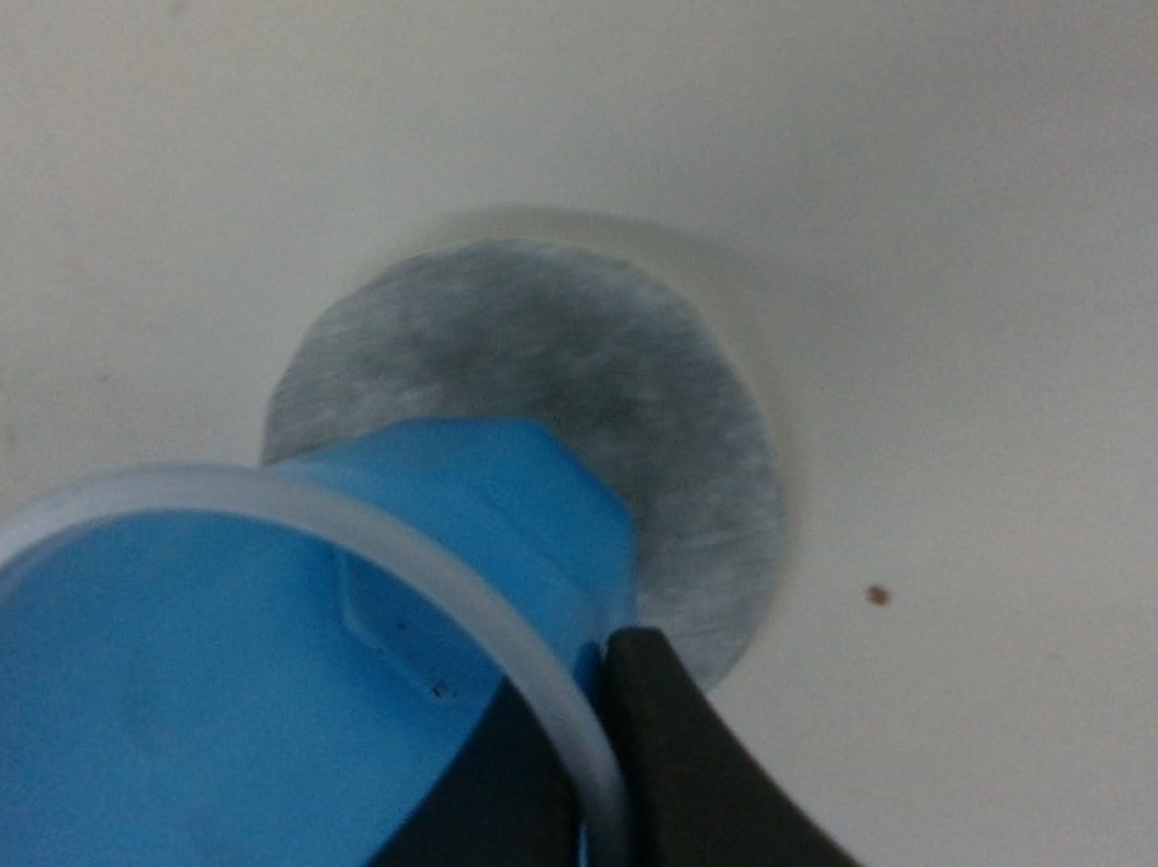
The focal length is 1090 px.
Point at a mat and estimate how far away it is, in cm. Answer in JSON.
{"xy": [566, 384], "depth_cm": 17.5}
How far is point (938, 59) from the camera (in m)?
0.163
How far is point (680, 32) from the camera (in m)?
0.169
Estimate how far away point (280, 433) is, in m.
0.186
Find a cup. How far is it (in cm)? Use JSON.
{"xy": [217, 661], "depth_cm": 16.8}
